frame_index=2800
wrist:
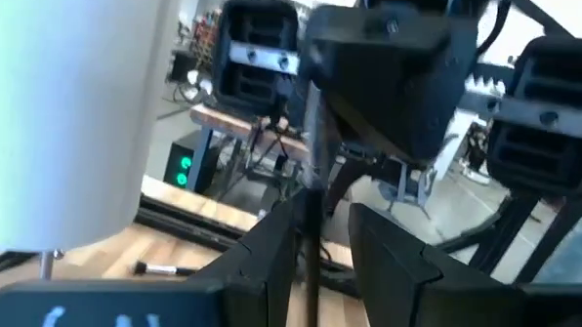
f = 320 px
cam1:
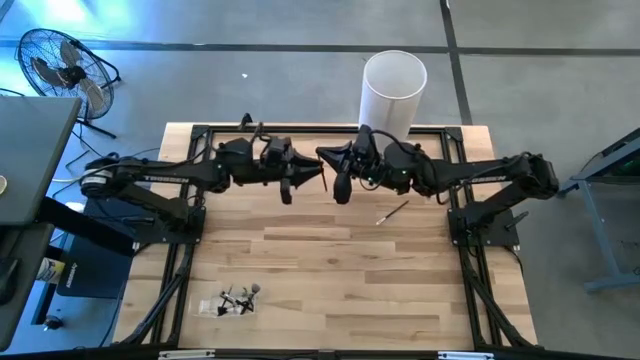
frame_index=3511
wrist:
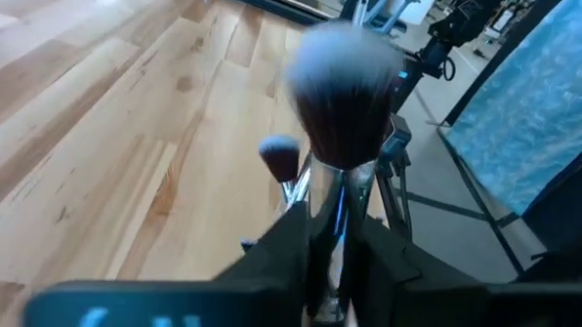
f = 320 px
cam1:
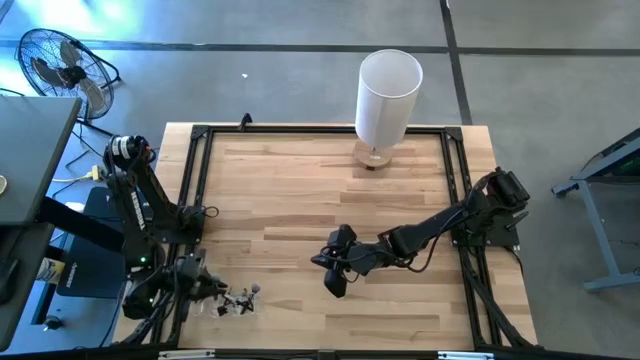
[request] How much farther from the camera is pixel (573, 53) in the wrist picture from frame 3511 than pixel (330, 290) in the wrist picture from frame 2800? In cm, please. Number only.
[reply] 122.6
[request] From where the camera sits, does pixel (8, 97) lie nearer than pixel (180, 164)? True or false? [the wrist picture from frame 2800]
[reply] True
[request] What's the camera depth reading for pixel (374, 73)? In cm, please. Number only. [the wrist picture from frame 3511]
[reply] 6.4
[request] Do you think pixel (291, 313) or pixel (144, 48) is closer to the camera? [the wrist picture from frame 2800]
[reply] pixel (144, 48)
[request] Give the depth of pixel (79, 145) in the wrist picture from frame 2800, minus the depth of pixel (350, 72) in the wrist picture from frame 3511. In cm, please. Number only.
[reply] 19.0
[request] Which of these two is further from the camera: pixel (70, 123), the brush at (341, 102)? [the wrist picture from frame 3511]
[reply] pixel (70, 123)
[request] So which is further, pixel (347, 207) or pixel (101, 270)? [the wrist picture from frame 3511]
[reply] pixel (101, 270)
